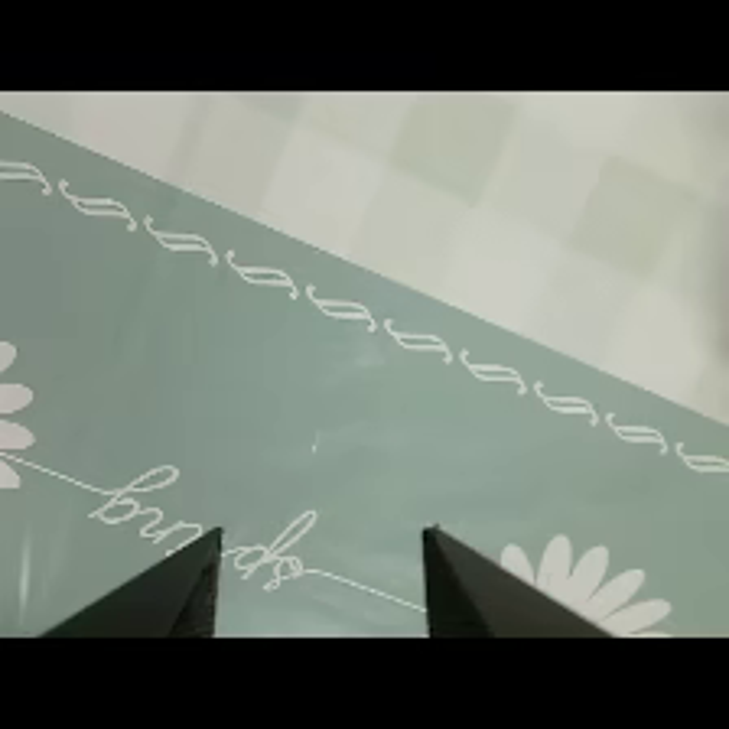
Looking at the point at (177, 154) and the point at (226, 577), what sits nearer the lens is the point at (177, 154).
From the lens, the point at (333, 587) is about 0.34 m away.
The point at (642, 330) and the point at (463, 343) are 0.07 m apart.
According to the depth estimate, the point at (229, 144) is 0.29 m from the camera.
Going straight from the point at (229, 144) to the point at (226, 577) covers 0.19 m.
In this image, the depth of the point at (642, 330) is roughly 0.31 m.
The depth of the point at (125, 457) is 0.32 m.
